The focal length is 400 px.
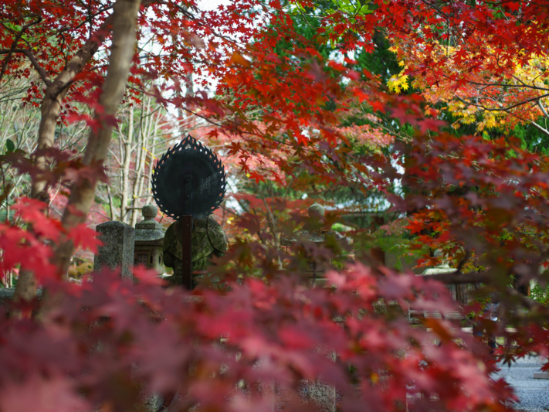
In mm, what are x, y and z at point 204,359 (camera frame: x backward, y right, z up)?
(-1164, -205, -445)

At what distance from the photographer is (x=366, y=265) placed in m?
1.91

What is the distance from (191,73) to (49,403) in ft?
20.0

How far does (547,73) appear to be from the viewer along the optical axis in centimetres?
680

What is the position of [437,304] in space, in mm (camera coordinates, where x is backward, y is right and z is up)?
(-1434, 585, -352)

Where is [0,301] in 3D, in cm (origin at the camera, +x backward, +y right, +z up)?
(-327, -224, -78)

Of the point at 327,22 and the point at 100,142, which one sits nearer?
the point at 100,142

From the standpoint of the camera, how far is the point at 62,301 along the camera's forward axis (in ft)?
4.14

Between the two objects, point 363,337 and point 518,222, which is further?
point 518,222

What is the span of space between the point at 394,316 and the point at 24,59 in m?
7.89

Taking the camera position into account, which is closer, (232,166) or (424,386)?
(424,386)

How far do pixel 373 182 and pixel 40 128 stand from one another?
84.2 inches

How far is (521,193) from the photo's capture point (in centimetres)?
255

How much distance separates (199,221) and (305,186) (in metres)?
8.51

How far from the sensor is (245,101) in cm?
638

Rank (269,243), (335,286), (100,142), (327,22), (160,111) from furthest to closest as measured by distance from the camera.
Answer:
(160,111) > (327,22) > (335,286) > (269,243) > (100,142)

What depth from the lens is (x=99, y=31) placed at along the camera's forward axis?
2.32 m

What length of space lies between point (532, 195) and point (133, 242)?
3584 millimetres

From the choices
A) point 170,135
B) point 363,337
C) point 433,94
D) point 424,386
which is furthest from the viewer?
point 170,135

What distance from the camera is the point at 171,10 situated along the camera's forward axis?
14.3 ft

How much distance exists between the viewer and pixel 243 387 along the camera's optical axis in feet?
9.81

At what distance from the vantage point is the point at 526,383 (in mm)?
6223

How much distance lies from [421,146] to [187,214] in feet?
9.13
